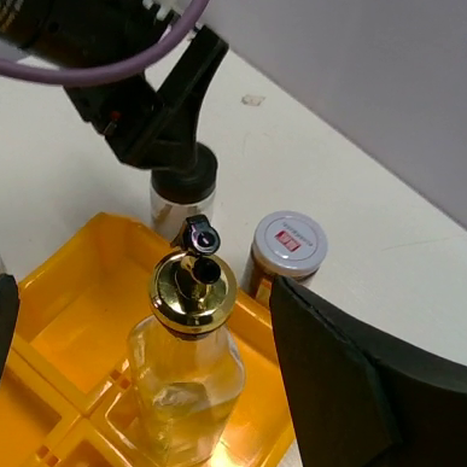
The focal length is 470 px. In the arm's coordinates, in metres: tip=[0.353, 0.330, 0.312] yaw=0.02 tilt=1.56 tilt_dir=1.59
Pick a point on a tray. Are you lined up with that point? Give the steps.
Tray: at (79, 456)
Where the gripper would land, going straight down: (147, 416)
Offset right in the image ≈ -0.050 m
Offset up in the image ≈ 0.005 m, after correcting for the viewing angle (in raw pixels, the point is below the landing spot)
Image right, in the arm's axes = (cos(yaw), sin(yaw)) = (cos(0.02), sin(0.02)) = (1.000, 0.020)
Image up, in the arm's axes = (-sin(yaw), cos(yaw)) = (-0.020, 1.000)
Move = offset right * image right + offset up * image up = -0.050 * (1.000, 0.020) + 0.005 * (-0.020, 1.000) = (-0.050, 0.004) m
Goal = tip + move = (0.353, 0.330) + (-0.050, 0.004) = (0.303, 0.334) m
Distance to move = sqrt((-0.050)^2 + 0.004^2) = 0.050 m
Lined up (within 0.02 m)? 0.050 >= 0.02, so no
